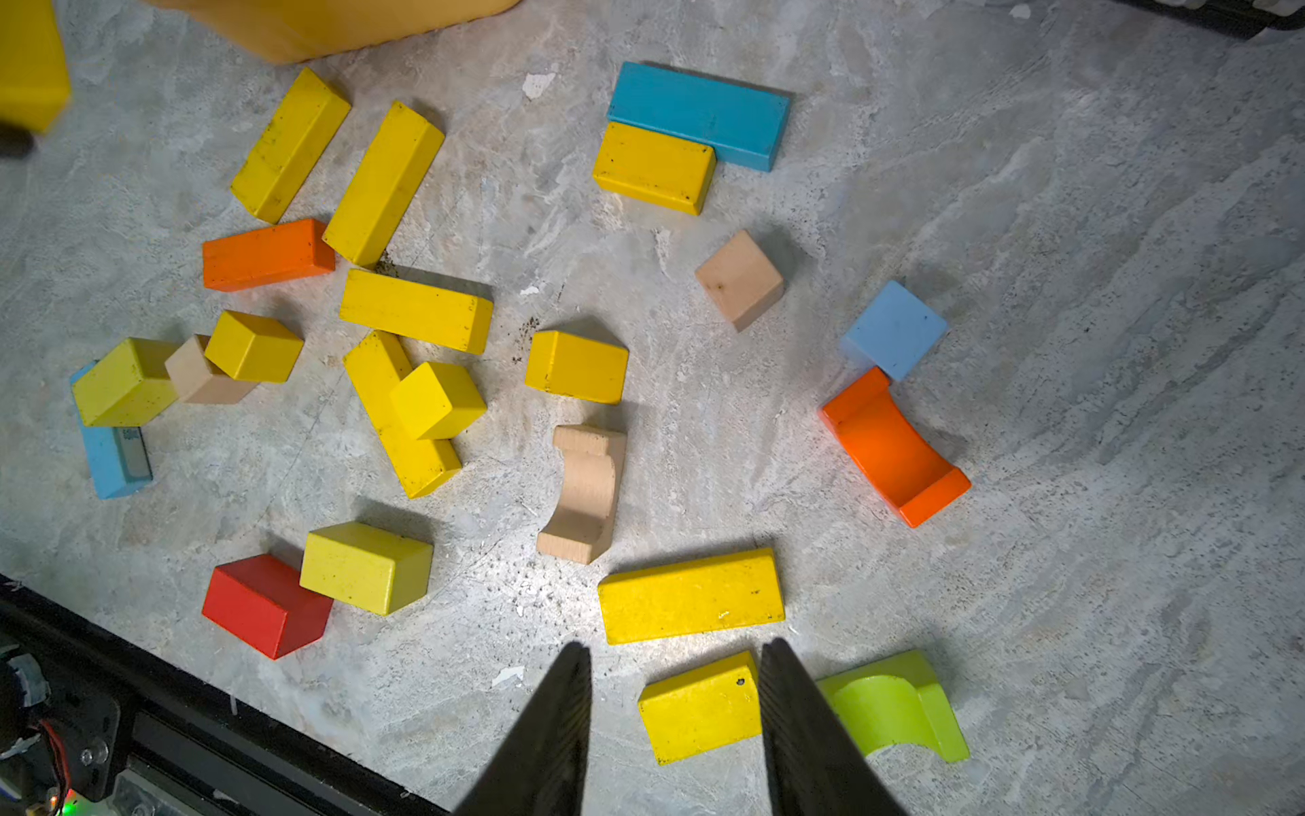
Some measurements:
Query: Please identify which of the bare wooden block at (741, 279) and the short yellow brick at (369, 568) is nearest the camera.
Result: bare wooden block
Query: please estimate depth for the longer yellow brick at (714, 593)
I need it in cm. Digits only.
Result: 22.4
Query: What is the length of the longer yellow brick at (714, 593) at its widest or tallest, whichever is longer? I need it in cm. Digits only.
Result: 8.9
